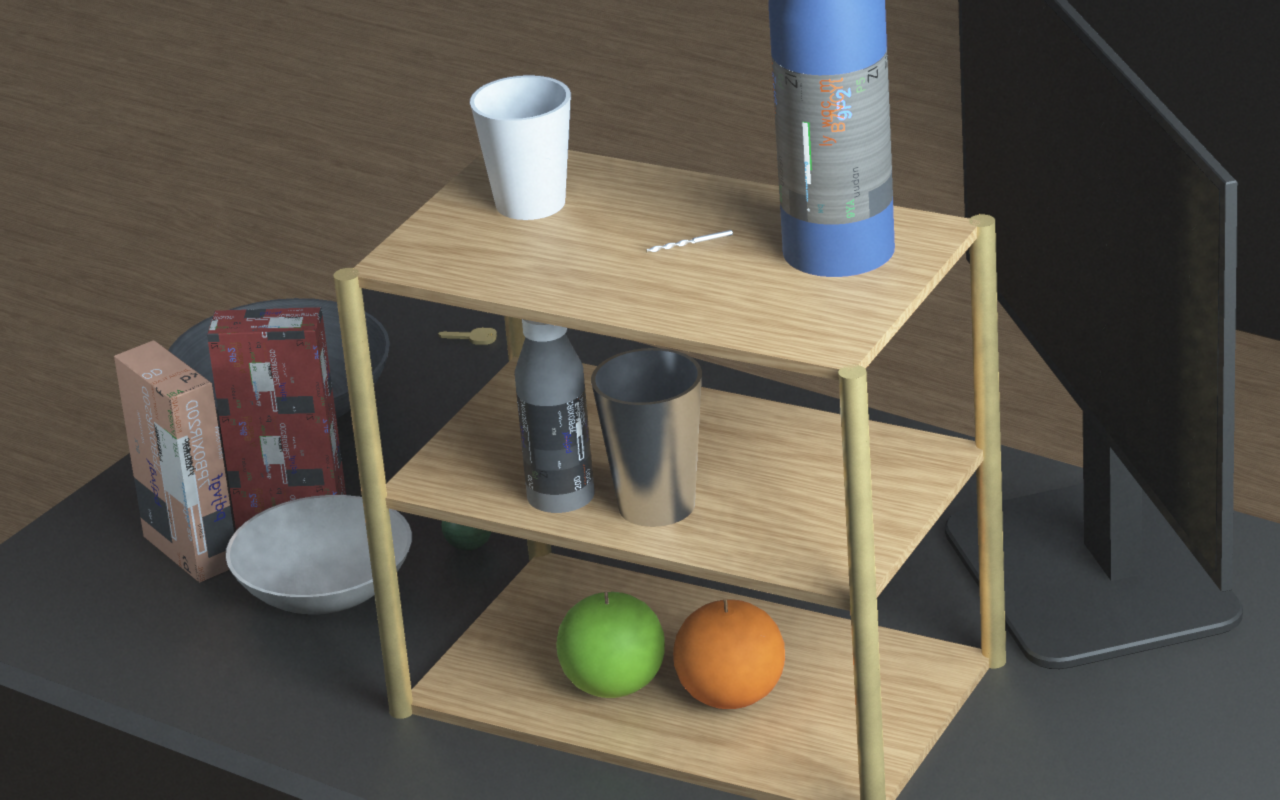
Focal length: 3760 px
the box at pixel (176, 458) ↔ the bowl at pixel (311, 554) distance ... 0.14 m.
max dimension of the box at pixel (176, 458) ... 0.19 m.
